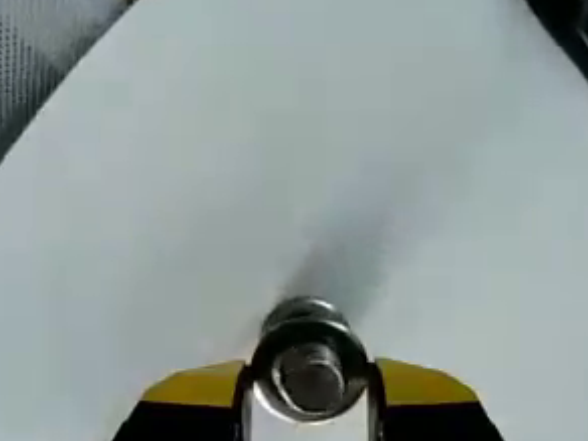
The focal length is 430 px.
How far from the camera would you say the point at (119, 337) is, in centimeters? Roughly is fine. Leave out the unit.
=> 18
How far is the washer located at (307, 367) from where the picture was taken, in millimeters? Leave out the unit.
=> 121
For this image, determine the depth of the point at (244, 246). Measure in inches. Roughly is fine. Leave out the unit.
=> 7
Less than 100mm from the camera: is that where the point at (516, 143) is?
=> No
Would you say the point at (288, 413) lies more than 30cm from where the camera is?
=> No
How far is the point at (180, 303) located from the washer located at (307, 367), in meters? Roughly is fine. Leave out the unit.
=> 0.08
